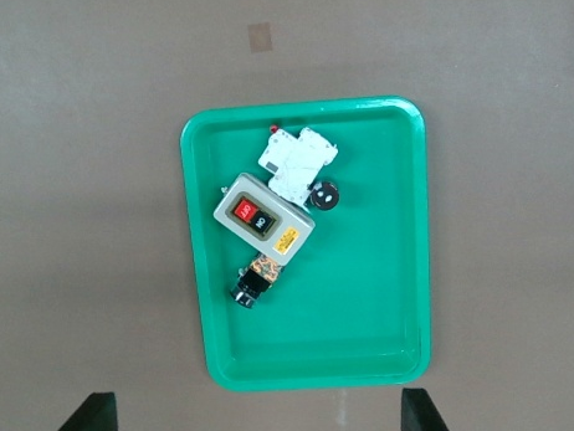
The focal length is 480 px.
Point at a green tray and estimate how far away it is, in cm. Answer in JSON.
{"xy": [388, 326], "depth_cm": 58.0}
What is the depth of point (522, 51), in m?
0.514
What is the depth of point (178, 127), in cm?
54.4
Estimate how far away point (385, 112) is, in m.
0.515
